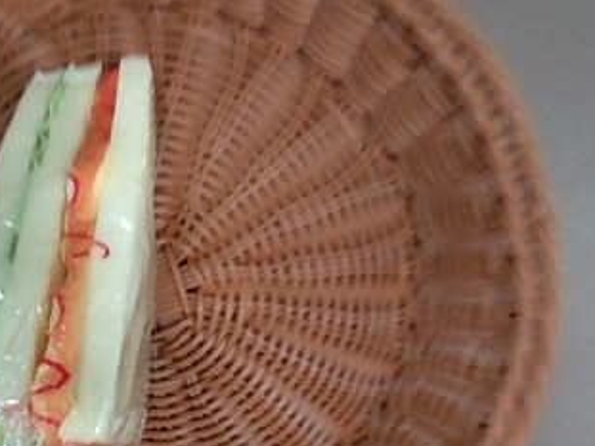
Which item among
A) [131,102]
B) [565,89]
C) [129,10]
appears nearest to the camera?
[131,102]

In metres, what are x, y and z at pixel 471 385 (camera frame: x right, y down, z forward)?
(0.063, 0.060, 0.279)

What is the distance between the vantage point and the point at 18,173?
0.235 m

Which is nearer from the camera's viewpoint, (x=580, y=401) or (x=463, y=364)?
(x=463, y=364)

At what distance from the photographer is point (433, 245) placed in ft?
0.961

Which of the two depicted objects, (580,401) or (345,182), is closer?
(345,182)

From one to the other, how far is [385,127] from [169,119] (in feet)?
0.269

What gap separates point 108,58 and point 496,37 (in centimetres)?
15.3

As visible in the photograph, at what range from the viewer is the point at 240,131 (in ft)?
0.954

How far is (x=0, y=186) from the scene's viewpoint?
0.232 metres

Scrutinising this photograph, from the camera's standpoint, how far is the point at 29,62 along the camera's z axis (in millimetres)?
284

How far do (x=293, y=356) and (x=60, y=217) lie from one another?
0.388 feet

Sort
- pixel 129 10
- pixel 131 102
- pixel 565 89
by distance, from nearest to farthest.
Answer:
pixel 131 102 → pixel 129 10 → pixel 565 89

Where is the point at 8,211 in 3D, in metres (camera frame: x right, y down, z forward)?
(-0.091, -0.004, 0.225)

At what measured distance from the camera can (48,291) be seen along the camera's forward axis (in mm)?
207

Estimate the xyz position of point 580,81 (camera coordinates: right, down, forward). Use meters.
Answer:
(0.111, -0.055, 0.317)

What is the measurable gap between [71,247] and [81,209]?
14mm

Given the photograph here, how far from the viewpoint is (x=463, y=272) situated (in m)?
0.284

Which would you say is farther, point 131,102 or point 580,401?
point 580,401

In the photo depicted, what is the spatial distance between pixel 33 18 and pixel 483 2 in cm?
17.5

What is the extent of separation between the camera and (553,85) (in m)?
0.316

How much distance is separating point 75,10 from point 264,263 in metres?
0.121

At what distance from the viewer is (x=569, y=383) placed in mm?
330
